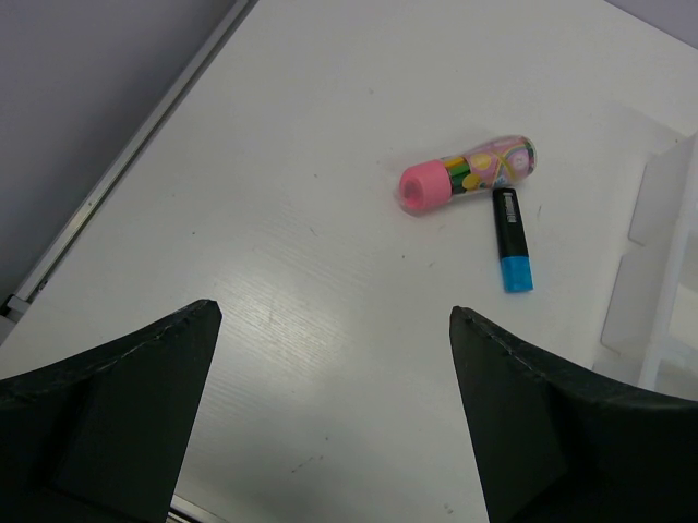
**Question:** Which side would I find the blue-capped black marker at (515, 260) on relative to my fingers, left or right? Tell me briefly.
**Answer:** Right, as far as I can tell.

**Question:** What's the range from the camera to the blue-capped black marker at (515, 260) in centimetres? Roughly is fine. Tell me briefly.
**Answer:** Around 40 cm.

